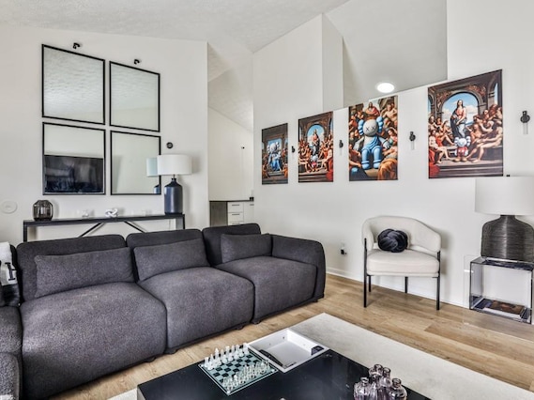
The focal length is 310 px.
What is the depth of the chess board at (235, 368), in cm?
140.5
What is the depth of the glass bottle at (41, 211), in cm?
359.6
